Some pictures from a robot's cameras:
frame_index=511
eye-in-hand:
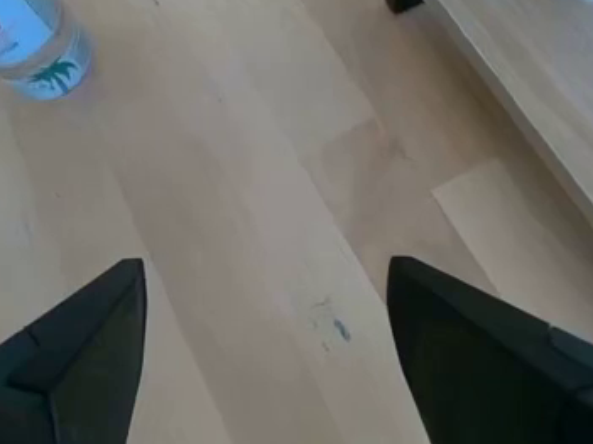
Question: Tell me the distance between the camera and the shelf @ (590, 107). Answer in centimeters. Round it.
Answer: Around 24cm.

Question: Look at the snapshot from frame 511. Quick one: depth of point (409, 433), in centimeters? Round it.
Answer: Depth: 26cm.

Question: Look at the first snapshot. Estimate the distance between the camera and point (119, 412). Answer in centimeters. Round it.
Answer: Roughly 8cm from the viewpoint.

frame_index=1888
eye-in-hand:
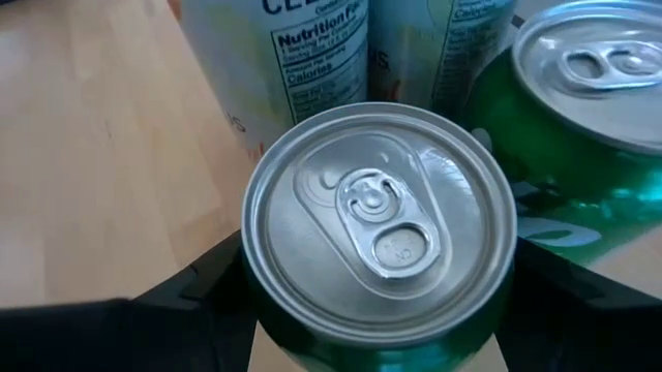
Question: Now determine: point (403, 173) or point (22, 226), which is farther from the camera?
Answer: Point (22, 226) is the more distant one.

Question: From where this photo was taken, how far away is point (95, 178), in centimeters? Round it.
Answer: It's 30cm away.

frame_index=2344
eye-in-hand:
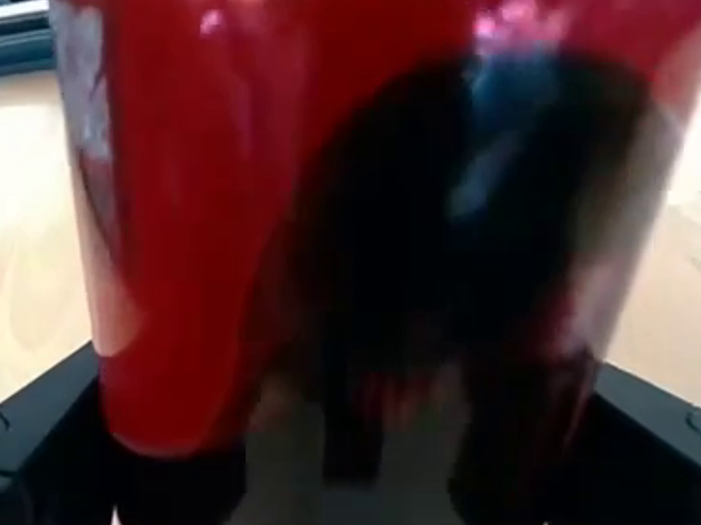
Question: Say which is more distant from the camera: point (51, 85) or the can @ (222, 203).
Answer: It would be point (51, 85).

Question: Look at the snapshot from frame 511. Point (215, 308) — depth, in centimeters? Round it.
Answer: The camera is 28cm from point (215, 308).

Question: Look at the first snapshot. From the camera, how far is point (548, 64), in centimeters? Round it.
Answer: The depth is 25cm.

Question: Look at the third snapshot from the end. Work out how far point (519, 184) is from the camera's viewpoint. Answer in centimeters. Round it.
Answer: 28cm.

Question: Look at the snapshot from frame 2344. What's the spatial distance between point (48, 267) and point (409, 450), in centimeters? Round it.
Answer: Looks like 20cm.

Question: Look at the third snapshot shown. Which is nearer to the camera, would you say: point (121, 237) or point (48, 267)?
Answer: Point (121, 237) is nearer the lens.

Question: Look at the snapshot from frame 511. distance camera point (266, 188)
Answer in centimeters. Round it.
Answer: Depth: 29cm.

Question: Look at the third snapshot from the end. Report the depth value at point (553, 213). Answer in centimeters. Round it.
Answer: 28cm from the camera.

